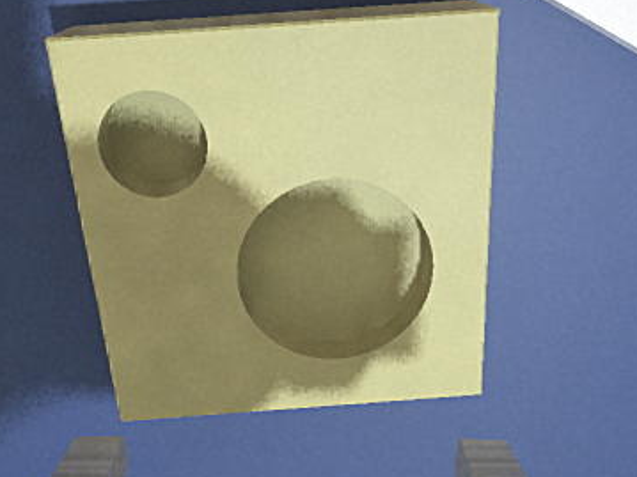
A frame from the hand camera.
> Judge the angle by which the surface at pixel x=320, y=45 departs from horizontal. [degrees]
0 degrees.
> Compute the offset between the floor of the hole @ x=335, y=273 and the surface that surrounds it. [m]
0.007 meters.
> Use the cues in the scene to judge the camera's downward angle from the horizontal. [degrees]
69 degrees.
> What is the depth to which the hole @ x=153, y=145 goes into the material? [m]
0.009 meters.
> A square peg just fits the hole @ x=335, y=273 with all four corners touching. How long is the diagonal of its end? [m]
0.037 meters.
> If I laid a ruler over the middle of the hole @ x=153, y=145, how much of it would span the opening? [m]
0.019 meters.
